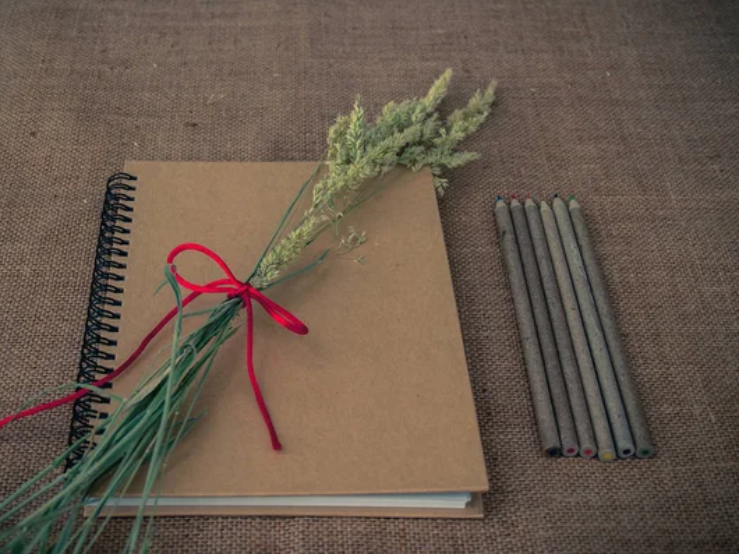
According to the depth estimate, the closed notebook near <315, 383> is 15.8 in from the camera.
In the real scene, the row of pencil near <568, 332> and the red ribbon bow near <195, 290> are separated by 6.4 in, point to point.
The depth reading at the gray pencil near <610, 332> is 16.6 in.
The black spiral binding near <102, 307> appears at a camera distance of 16.5 in.
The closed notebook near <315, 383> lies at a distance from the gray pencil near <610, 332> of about 5.2 in.
